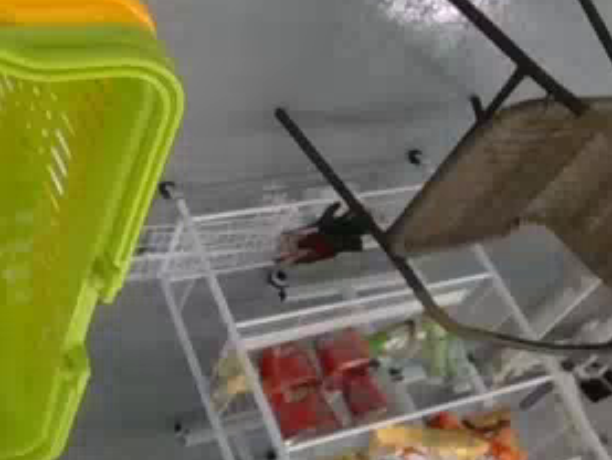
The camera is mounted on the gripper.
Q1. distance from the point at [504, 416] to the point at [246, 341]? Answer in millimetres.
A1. About 641 mm.

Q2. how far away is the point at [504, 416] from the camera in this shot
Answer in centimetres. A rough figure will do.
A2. It's 208 cm away.

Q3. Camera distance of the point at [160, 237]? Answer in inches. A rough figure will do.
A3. I'd say 81 in.

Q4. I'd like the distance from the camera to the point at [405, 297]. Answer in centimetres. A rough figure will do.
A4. 205 cm, roughly.

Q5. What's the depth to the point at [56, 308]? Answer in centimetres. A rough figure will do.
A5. Estimated at 44 cm.

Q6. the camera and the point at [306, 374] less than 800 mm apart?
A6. No.

